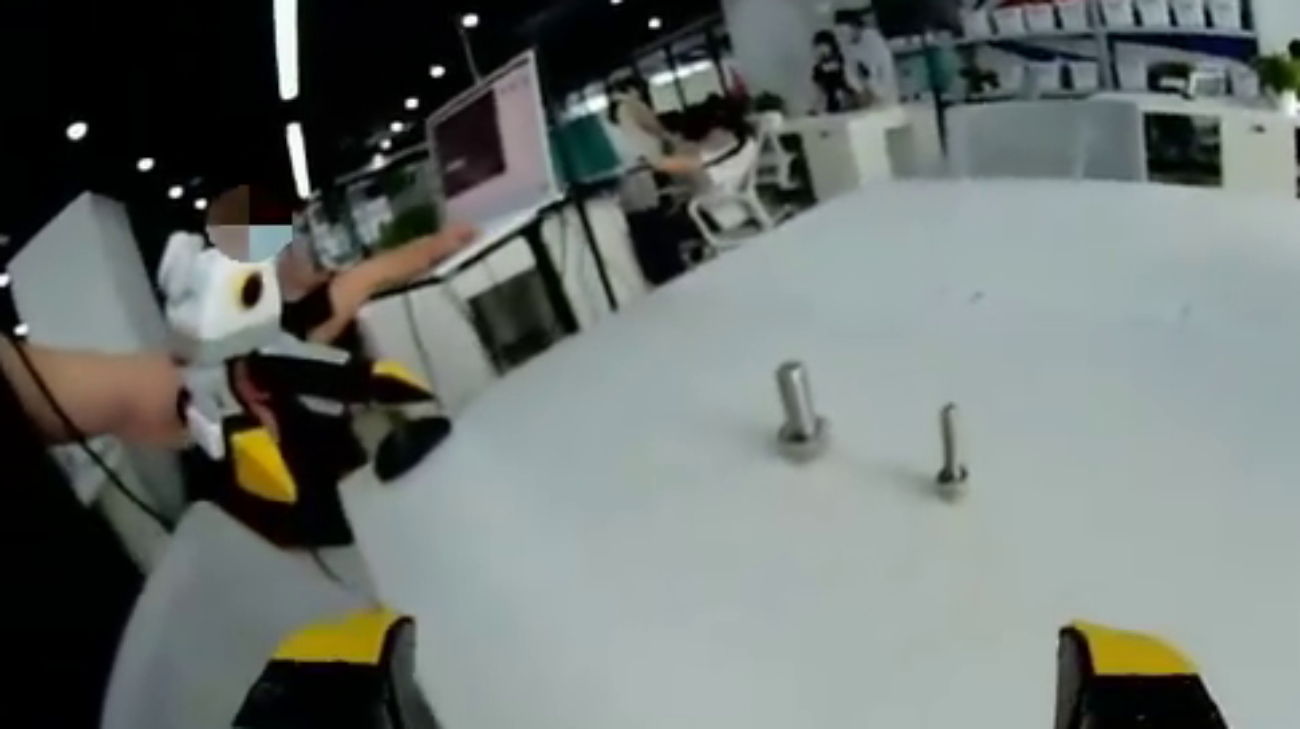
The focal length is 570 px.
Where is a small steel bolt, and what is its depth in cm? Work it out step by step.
Position in the image: (802, 438)
Edge pixels: (802, 365), (802, 459)
Size in pixels = 459 - 365 = 94 px
Physical size: about 6.4 cm
Depth = focal length * physical size / size in pixels = 570 * 6.4 / 94 = 38.8 cm
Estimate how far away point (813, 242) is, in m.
0.867
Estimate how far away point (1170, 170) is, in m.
2.934
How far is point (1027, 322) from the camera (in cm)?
46.2
